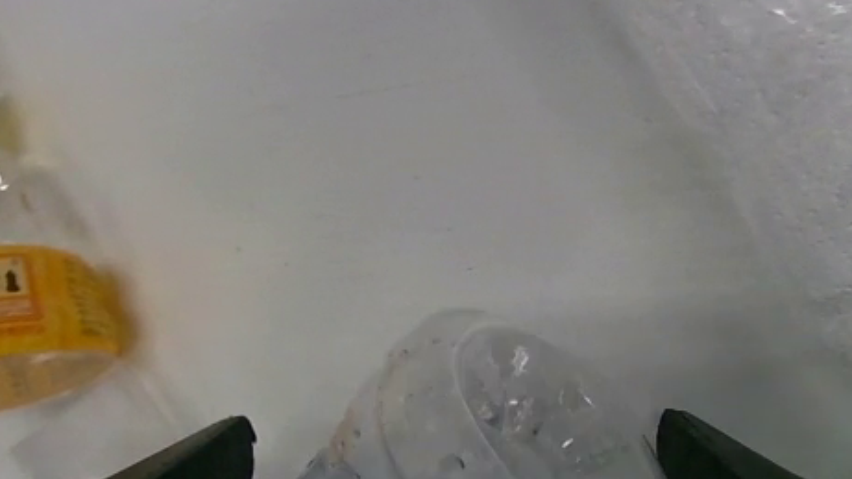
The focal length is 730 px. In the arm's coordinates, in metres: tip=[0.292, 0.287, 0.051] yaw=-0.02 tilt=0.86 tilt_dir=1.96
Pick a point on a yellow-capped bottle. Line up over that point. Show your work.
Yellow-capped bottle: at (2, 320)
Going straight down, the gripper lands at: (454, 434)
Offset right in the image: about -0.102 m
Offset up in the image: about 0.023 m
Image right, in the arm's axes = (cos(yaw), sin(yaw)) = (cos(-0.02), sin(-0.02)) = (1.000, -0.020)
Image up, in the arm's axes = (-sin(yaw), cos(yaw)) = (0.020, 1.000)
Move = offset right * image right + offset up * image up = -0.102 * (1.000, -0.020) + 0.023 * (0.020, 1.000) = (-0.102, 0.025) m
New position = tip + move = (0.292, 0.287) + (-0.102, 0.025) = (0.190, 0.312) m
Length of the move = sqrt((-0.102)^2 + 0.025^2) = 0.105 m
Lined up already (within 0.02 m)? 0.105 >= 0.02, so no
